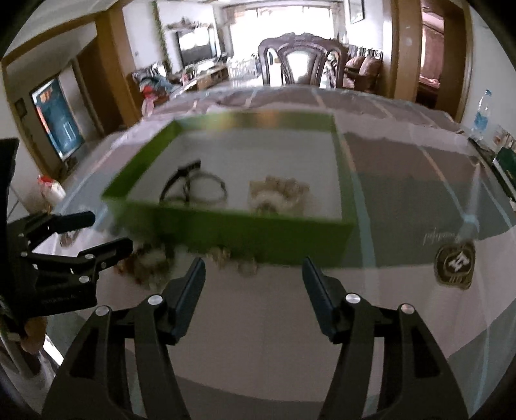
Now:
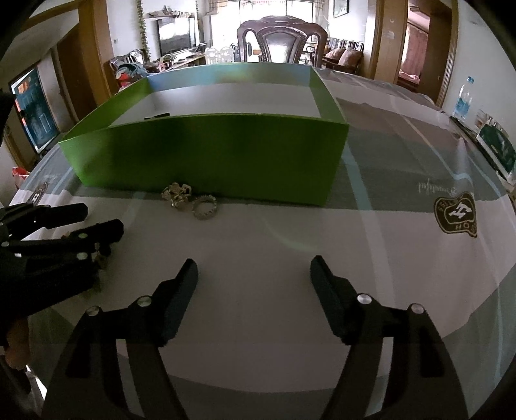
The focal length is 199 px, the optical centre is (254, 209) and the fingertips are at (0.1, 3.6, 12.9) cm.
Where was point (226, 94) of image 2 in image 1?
[252, 140]
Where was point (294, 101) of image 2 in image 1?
[315, 150]
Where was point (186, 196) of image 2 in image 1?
[226, 257]
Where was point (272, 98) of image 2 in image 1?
[295, 144]
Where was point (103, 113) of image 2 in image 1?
[137, 161]
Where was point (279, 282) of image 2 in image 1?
[294, 326]
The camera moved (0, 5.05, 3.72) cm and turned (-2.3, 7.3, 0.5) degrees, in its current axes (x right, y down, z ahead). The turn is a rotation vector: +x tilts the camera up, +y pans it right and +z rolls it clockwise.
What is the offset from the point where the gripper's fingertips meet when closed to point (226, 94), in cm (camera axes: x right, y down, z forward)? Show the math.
Same point in image 1: (252, 140)
Lens distortion: too large to triangulate
Estimated depth ≈ 26.3 cm
Right of the camera ≈ -4.3 cm
Down from the camera ≈ -17.4 cm
From the fingertips = (right, down, depth) − fingertips = (-4.3, -17.4, 26.3) − (0.1, 3.6, 12.9) = (-4.4, -21.0, 13.4) cm
If I closed now, would that point be between the fingertips? no
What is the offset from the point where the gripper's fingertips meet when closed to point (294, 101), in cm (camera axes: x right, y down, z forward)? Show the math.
Same point in image 1: (315, 150)
Lens distortion: too large to triangulate
Estimated depth ≈ 25.5 cm
Right of the camera ≈ 5.8 cm
Down from the camera ≈ -15.7 cm
From the fingertips = (right, down, depth) − fingertips = (5.8, -15.7, 25.5) − (0.1, 3.6, 12.9) = (5.7, -19.3, 12.6) cm
If I closed now, would that point be between the fingertips? no
